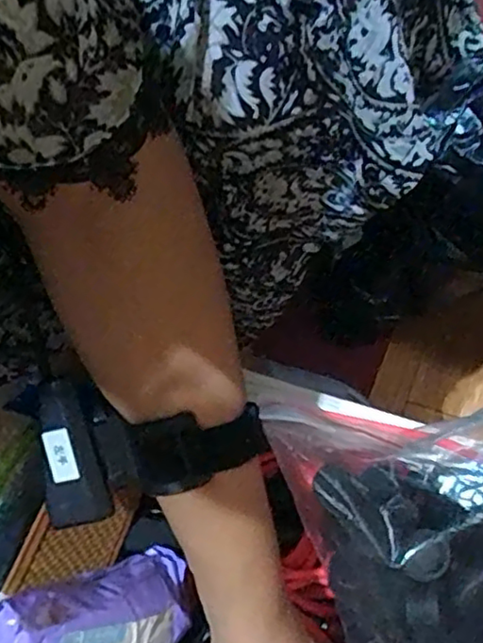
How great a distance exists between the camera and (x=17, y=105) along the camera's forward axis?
8.05 inches

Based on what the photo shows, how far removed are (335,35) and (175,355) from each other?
0.139m

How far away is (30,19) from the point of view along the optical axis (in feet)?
0.638

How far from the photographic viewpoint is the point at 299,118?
11.07 inches

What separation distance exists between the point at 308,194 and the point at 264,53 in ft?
0.247

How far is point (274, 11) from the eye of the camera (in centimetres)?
25.1

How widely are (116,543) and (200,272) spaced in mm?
191

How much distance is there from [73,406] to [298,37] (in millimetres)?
184

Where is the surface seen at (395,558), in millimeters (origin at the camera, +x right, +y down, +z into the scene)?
(70, 108, 289)

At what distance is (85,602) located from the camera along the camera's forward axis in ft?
1.025

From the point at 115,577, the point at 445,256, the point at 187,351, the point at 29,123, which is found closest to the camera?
the point at 29,123

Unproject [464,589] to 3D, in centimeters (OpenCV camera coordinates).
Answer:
(10.2, 12.4, 28.8)

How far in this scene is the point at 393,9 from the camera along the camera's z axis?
247mm

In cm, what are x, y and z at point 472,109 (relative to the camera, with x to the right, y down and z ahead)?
(15.5, -14.2, 43.6)

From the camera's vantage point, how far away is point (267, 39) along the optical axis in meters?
0.258

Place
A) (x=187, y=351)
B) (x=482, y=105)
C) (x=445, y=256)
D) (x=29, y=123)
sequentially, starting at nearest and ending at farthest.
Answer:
1. (x=29, y=123)
2. (x=187, y=351)
3. (x=482, y=105)
4. (x=445, y=256)

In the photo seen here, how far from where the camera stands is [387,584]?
0.305 metres

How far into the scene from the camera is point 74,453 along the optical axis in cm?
30.3

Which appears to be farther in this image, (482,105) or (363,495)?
(482,105)

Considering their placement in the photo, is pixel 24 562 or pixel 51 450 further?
pixel 24 562

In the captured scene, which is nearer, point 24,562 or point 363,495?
point 363,495

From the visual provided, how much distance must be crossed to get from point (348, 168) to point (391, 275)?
0.286 m

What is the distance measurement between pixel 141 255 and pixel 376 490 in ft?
0.493
